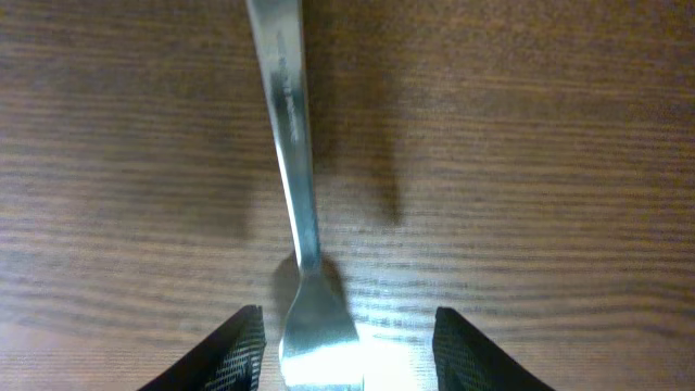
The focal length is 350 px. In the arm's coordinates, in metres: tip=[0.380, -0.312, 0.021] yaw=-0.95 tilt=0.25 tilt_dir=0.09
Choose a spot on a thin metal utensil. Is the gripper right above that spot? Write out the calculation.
Thin metal utensil: pixel (321, 358)
Where the gripper would land: (333, 278)
Offset right in the picture ≈ -0.005 m
Offset up in the picture ≈ -0.022 m
Picture right, in the arm's axes = (cos(yaw), sin(yaw)) = (cos(-0.95), sin(-0.95)) = (0.582, -0.813)
Picture up, in the arm's axes = (-sin(yaw), cos(yaw)) = (0.813, 0.582)
Move = offset right × picture right + offset up × picture up = -0.005 × (0.582, -0.813) + (-0.022) × (0.813, 0.582) = (-0.021, -0.009) m
Goal = tip + move = (0.380, -0.312) + (-0.021, -0.009) = (0.359, -0.321) m
Length of the move = √((-0.021)² + (-0.009)²) = 0.023 m
Lined up (within 0.02 m)? 0.023 ≥ 0.02, so no
